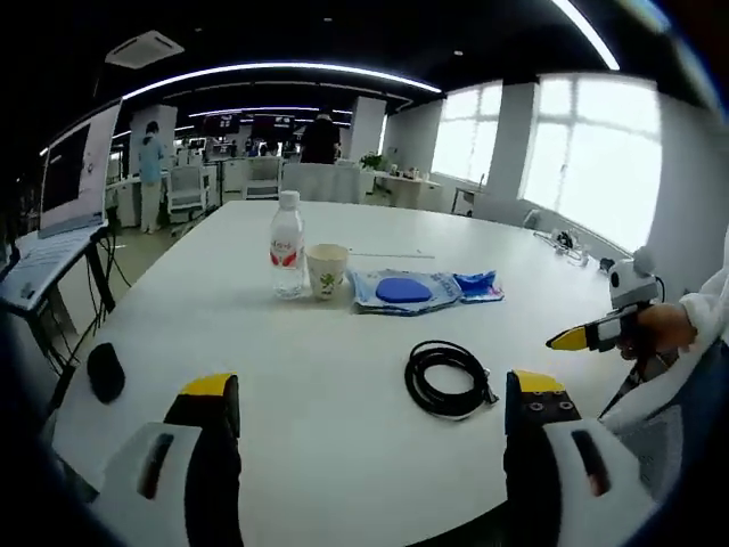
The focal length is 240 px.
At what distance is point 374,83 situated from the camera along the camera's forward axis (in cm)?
412.6

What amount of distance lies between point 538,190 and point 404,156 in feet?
12.993

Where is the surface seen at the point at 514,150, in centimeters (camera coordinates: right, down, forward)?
(180.4, -152.3, 238.8)

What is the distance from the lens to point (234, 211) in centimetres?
81.6

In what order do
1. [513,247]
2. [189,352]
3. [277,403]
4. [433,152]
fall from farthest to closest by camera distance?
[433,152], [513,247], [189,352], [277,403]

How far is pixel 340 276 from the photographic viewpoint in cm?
39.1

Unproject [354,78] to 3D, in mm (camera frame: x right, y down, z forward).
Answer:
(-373, -4084, 3878)

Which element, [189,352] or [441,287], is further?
[441,287]

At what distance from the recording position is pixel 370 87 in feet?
14.084

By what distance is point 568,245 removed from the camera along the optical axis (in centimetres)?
129.6

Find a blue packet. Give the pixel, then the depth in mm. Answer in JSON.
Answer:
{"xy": [478, 286], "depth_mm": 503}

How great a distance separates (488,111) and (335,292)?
12.861ft

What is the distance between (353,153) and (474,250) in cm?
564.7

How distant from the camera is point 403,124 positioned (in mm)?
5452

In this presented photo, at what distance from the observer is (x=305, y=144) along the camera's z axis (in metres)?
2.427

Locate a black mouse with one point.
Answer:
(106, 370)

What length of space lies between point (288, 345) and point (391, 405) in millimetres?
153

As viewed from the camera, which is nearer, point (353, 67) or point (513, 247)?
point (513, 247)

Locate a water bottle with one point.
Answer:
(287, 245)

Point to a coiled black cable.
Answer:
[449, 380]

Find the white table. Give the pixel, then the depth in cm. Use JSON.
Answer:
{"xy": [342, 456], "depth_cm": 17.6}

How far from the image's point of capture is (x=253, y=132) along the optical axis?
8.825 feet

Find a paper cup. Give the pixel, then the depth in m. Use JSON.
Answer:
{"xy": [325, 271], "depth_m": 0.372}
